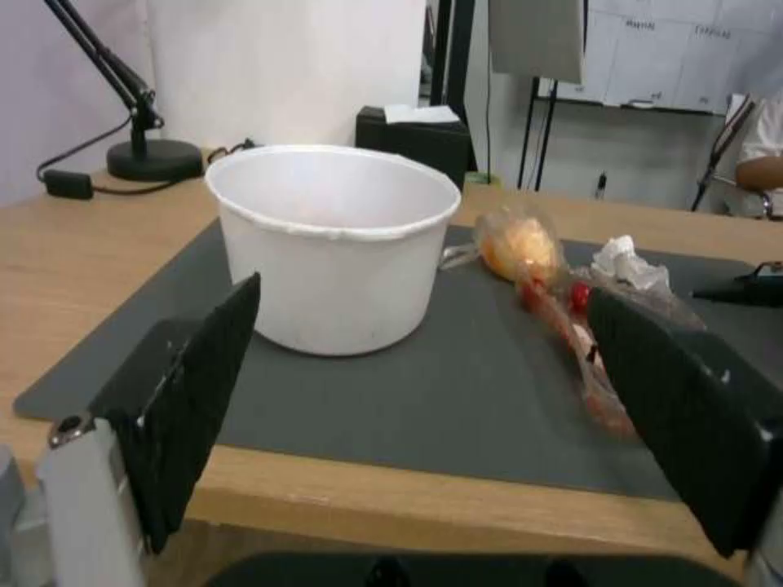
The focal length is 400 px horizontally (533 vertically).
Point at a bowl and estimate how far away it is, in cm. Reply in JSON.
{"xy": [334, 245], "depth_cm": 26.6}
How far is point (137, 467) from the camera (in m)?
0.07
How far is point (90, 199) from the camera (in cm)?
52.8
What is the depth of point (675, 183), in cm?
292.7
